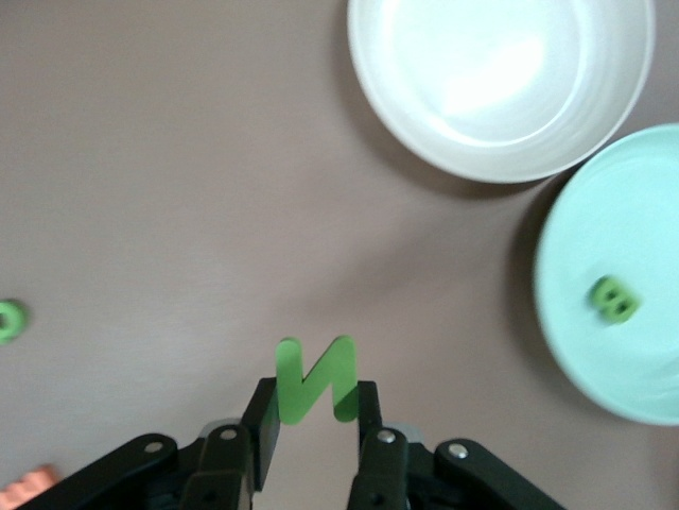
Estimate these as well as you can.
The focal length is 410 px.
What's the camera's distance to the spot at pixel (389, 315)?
285 millimetres
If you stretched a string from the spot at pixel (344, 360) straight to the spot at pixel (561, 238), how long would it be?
206 millimetres
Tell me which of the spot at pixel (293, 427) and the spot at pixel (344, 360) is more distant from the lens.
the spot at pixel (293, 427)
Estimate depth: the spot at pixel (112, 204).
269 millimetres
